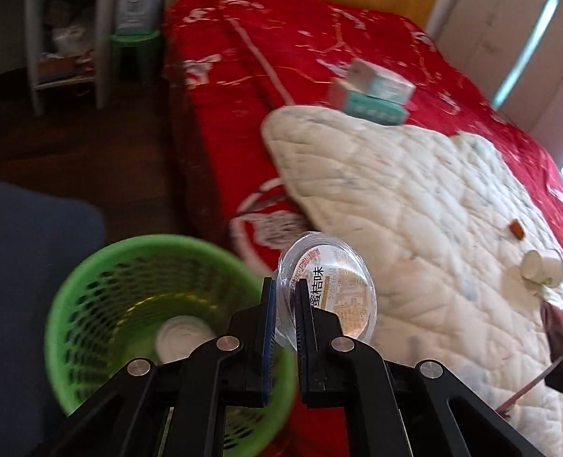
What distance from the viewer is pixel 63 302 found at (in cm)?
23.0

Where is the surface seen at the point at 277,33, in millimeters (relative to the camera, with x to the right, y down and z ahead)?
(-15, -595, 738)

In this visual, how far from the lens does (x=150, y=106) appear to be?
1.182 meters

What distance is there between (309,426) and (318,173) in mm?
304

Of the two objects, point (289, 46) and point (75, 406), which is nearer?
point (75, 406)

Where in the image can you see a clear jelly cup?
[330,287]

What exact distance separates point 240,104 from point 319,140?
0.217 m

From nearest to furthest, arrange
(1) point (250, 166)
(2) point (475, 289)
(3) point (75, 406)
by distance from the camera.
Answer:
(3) point (75, 406) < (2) point (475, 289) < (1) point (250, 166)

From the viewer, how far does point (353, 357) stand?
0.238ft

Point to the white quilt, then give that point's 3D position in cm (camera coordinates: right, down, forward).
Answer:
(415, 212), at (17.0, -1.9, 34.1)

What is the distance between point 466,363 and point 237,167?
1.316 feet

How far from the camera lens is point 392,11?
4.691 feet

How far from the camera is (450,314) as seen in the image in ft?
0.816

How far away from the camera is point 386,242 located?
0.294 m

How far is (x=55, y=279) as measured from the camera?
253 millimetres

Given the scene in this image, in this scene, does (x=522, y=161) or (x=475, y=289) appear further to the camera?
(x=522, y=161)

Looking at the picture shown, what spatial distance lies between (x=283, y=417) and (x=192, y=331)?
0.220 meters

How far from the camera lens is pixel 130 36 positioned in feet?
3.471

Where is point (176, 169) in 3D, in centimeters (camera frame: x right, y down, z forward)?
(-38.9, -21.5, 100.8)
